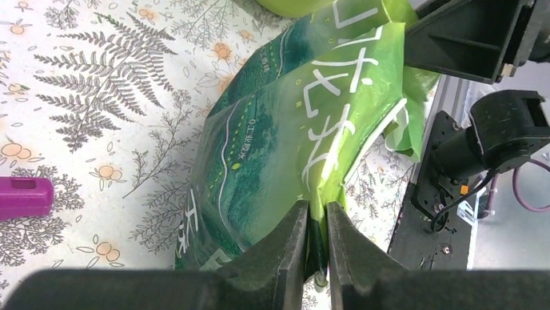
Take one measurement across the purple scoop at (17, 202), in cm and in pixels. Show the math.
Actual span ≈ 2.5 cm
Edges: (17, 178), (17, 217)
Apparent span = 217 − 178 = 39 px
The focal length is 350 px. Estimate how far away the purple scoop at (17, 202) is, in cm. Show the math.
Distance = focal length × actual span ÷ apparent span = 350 × 2.5 ÷ 39 = 22.4 cm
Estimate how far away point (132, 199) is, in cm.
27.2
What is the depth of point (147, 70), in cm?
32.5
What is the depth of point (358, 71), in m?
0.173
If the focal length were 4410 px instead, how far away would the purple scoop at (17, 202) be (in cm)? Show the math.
Distance = focal length × actual span ÷ apparent span = 4410 × 2.5 ÷ 39 = 282.7 cm
